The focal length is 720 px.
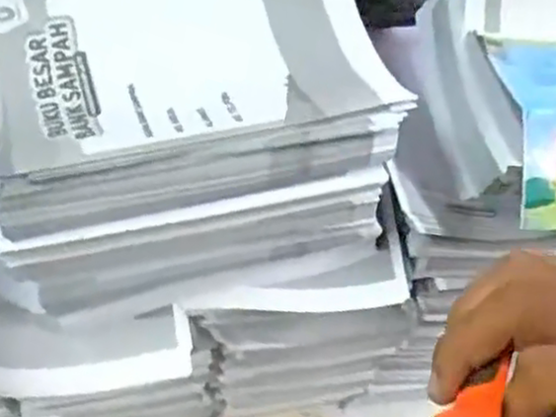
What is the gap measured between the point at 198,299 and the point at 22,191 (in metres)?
0.234

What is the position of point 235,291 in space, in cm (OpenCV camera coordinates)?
(-4.3, 8.3, 71.9)

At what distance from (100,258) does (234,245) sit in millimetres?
120

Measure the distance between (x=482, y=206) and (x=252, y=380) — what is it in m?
0.387

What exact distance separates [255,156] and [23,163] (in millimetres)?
182

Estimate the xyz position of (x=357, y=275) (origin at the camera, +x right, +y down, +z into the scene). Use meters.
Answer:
(0.079, 0.068, 0.747)

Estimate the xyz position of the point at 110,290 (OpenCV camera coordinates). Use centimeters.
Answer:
(-15.6, 7.6, 65.7)

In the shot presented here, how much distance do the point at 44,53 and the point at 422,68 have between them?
16.11 inches

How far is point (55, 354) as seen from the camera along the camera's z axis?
2.172 ft

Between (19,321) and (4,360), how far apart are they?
44 millimetres

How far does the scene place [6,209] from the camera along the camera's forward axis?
536mm

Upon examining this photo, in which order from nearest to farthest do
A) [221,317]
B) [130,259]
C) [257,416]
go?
1. [130,259]
2. [221,317]
3. [257,416]

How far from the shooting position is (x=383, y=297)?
2.396ft

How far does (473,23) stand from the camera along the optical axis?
75.4 cm

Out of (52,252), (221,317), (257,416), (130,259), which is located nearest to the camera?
(52,252)

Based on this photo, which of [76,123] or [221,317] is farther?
[221,317]

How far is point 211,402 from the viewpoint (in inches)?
40.12

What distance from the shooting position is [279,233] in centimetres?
65.0

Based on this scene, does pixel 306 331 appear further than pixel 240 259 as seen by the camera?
Yes

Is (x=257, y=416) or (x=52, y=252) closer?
(x=52, y=252)

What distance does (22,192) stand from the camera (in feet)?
1.749

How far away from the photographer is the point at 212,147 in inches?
22.27

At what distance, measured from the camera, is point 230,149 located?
0.571 metres
